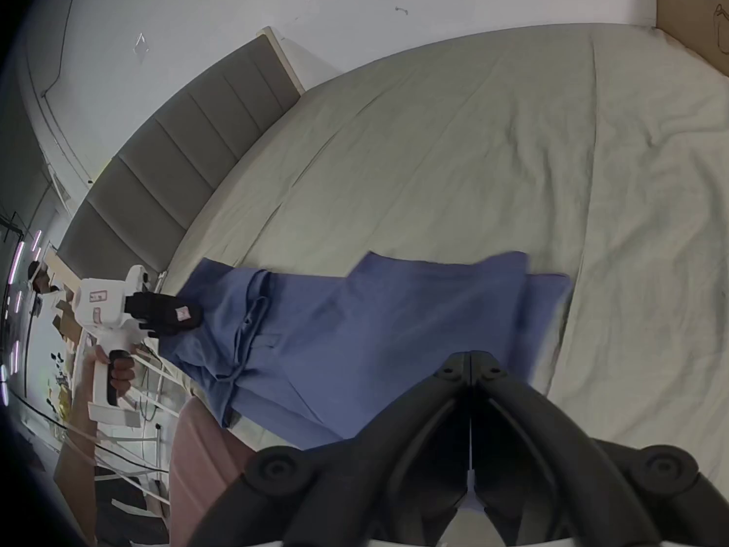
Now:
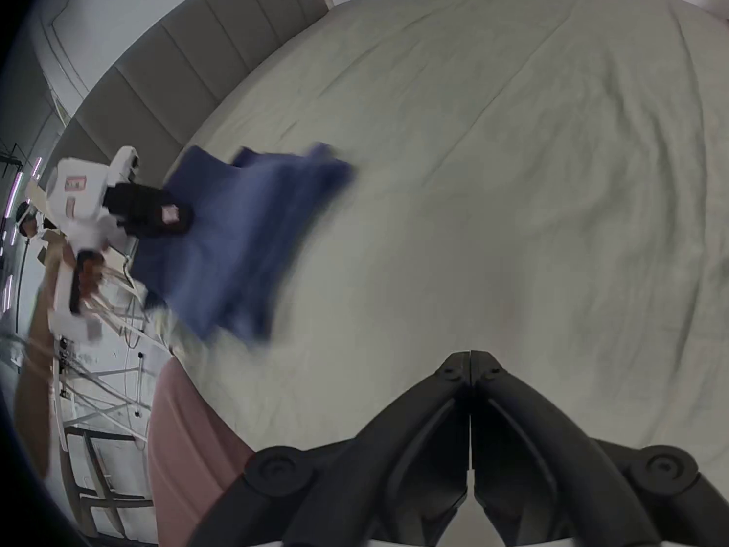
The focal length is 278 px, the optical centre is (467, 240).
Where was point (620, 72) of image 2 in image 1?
[522, 118]
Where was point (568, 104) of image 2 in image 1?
[473, 159]
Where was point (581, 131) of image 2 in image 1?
[480, 179]
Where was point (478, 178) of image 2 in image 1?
[402, 231]
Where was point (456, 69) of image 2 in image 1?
[393, 147]
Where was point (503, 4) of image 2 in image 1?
[437, 74]
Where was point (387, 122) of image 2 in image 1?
[343, 199]
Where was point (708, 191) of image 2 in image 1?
[592, 198]
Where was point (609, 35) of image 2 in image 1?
[520, 84]
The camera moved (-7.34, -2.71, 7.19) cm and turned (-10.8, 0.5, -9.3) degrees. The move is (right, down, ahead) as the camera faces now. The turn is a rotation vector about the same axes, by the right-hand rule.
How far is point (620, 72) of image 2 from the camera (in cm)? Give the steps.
Same point in image 1: (522, 118)
Lens distortion: too large to triangulate
Depth ≈ 26.0 cm
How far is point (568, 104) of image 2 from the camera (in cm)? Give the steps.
Same point in image 1: (473, 159)
Lens distortion: too large to triangulate
Depth ≈ 23.9 cm
